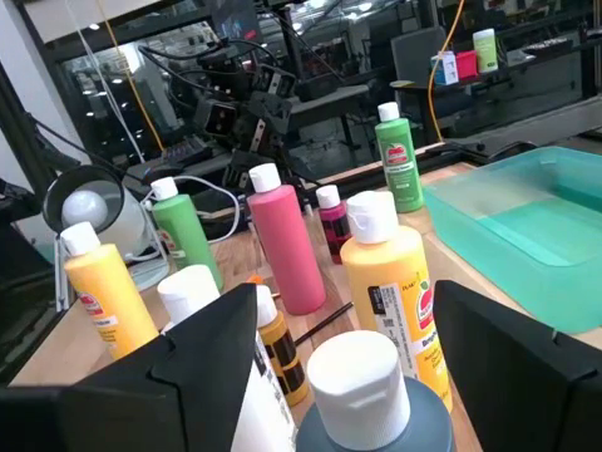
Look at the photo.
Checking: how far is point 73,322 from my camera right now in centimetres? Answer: 60.4cm
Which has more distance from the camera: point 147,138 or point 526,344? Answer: point 147,138
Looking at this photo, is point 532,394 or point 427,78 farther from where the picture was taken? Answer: point 427,78
